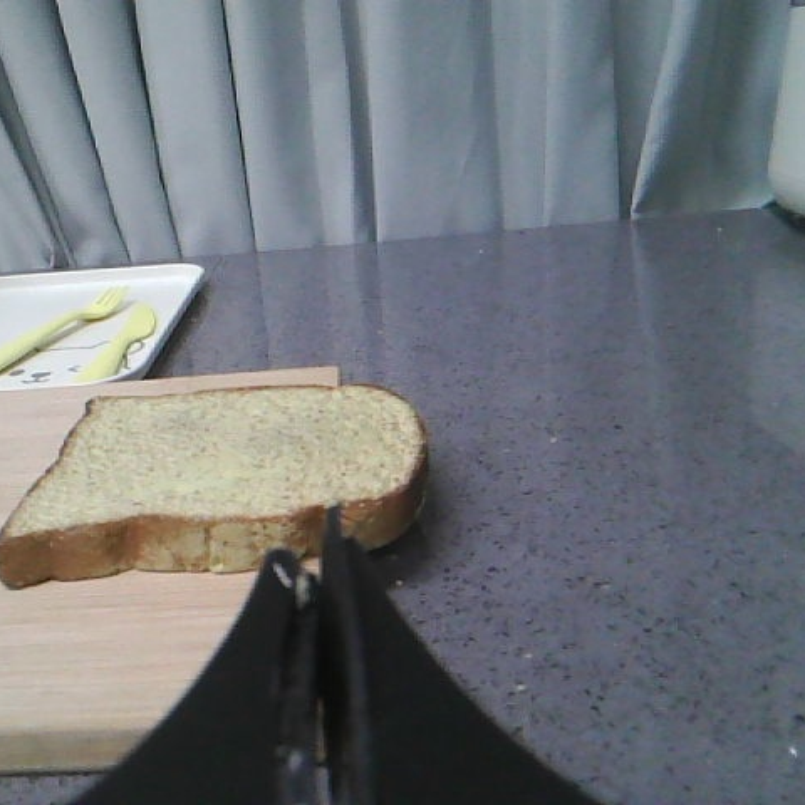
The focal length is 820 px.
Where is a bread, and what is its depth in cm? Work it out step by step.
Location: (220, 470)
Edge pixels: (26, 494), (428, 466)
Size in the image = √((428 − 26)² + (494 − 466)²) = 403 px
Actual size ≈ 14.0 cm
Distance from the camera = focal length × actual size / size in the image = 820 × 14.0 / 403 = 28.5 cm
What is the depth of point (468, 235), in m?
0.741
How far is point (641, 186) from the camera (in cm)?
73.3
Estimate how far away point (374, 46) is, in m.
0.691
